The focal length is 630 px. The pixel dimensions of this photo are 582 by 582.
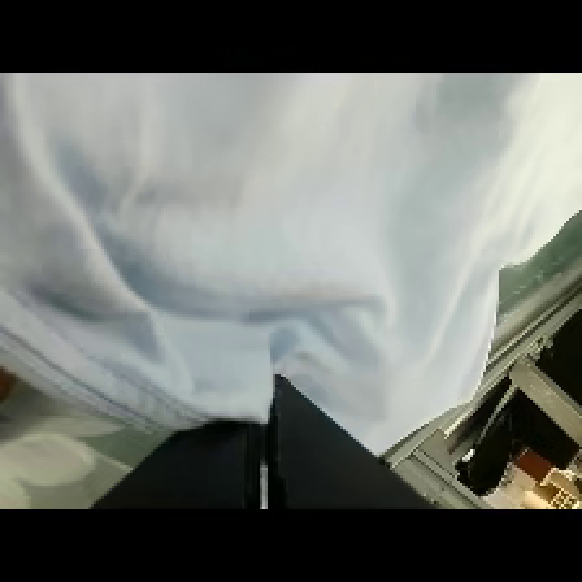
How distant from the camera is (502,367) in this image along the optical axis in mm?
483

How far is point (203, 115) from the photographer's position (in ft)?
0.382

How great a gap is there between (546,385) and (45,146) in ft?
1.549

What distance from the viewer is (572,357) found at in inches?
21.75

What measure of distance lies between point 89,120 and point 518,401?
21.50 inches

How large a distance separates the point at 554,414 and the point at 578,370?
95 millimetres

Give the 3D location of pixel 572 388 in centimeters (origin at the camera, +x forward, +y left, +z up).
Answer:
(54.8, -26.6, -7.7)

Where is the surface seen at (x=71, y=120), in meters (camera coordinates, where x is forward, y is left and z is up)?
(0.098, 0.031, 0.028)

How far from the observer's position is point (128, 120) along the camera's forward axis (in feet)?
0.344

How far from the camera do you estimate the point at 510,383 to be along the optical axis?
1.768 ft

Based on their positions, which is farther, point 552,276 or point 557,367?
point 557,367

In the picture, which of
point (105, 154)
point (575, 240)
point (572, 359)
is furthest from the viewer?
point (572, 359)

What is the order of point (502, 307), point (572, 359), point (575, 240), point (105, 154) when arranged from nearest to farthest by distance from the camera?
point (105, 154) < point (502, 307) < point (575, 240) < point (572, 359)

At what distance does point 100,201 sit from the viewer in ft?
0.357

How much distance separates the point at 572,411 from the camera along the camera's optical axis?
46.6cm

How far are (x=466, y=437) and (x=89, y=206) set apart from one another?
1.835 feet

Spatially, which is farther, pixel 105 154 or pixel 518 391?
pixel 518 391

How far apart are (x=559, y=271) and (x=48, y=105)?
481mm

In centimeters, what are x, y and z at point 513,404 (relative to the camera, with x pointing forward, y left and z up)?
(58.0, -22.5, -9.6)

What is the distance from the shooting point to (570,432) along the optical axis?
462 mm

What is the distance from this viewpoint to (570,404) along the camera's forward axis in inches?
18.66

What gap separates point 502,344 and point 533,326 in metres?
0.058

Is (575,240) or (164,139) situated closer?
(164,139)
